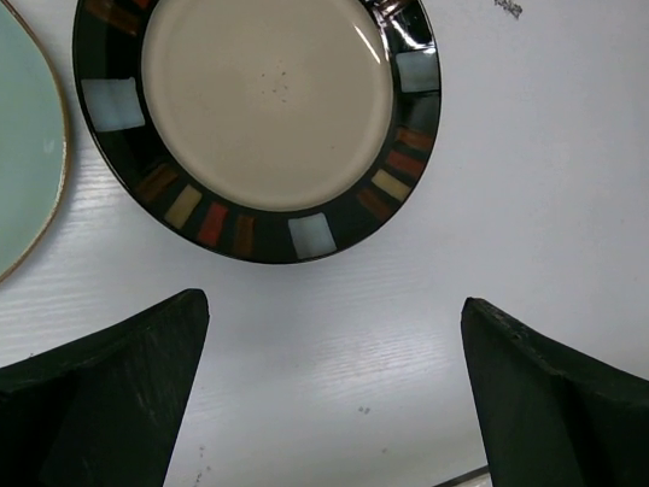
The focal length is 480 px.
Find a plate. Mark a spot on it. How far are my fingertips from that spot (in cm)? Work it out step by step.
Where the fingertips would meet: pixel (331, 303), depth ≈ 14.9 cm
Plate: pixel (261, 94), depth ≈ 29.3 cm
Ahead = object depth - fingertip depth = 29.3 - 14.9 = 14.4 cm
Right of the fingertips ≈ -5.0 cm
Down from the fingertips ≈ -11.3 cm
Straight-line distance = √(ahead² + right² + down²) = √(14.4² + (-5.0)² + (-11.3)²) = 19.0 cm
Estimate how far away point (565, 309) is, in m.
0.431
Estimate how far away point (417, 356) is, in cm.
36.9
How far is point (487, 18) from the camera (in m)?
0.367
